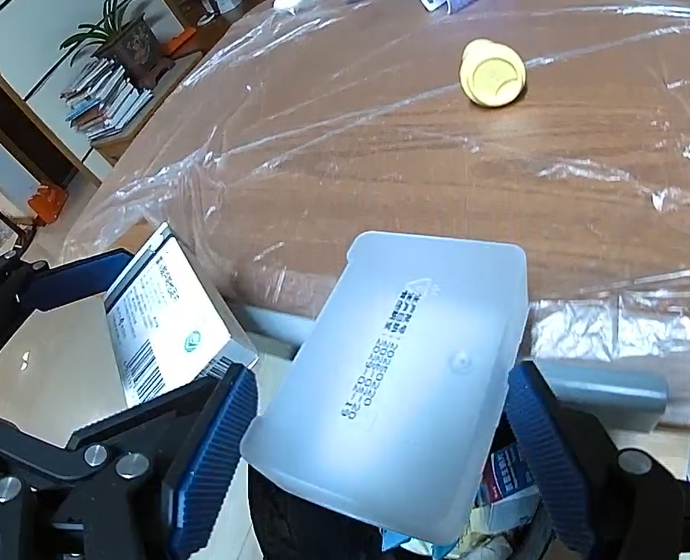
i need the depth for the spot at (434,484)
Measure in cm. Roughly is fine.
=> 9 cm.
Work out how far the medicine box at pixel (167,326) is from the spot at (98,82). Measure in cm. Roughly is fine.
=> 168 cm.
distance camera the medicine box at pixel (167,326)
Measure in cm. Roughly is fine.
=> 16 cm.
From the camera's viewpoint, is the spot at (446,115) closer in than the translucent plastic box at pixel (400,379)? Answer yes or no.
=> No.
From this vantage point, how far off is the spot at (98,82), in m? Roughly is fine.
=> 1.41 m.
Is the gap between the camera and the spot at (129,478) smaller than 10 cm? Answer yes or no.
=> Yes.
